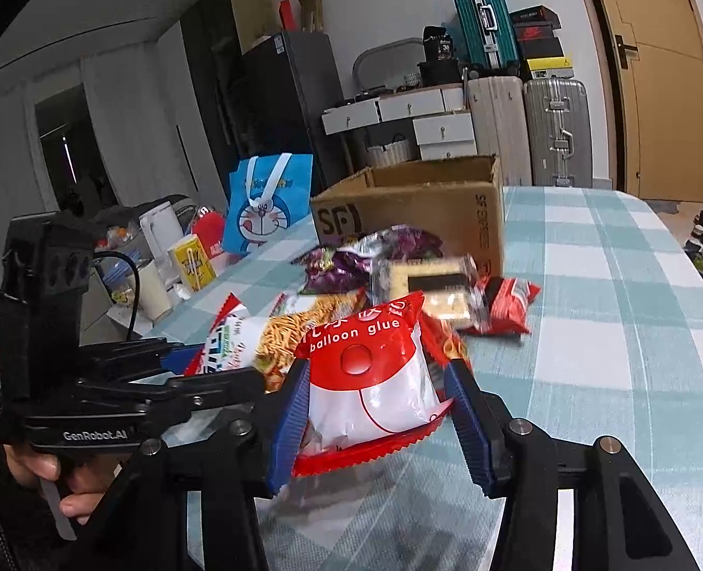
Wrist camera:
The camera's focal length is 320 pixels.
The distance between the camera and the yellow box at pixel (191, 261) comes out to 0.717 metres.
The distance between the camera and the red packet at pixel (508, 305) comes out to 0.250 metres.
The distance between the camera and pixel (535, 481) comes out to 0.052 metres.
The distance between the camera and pixel (529, 65) comes out to 1.384 metres.
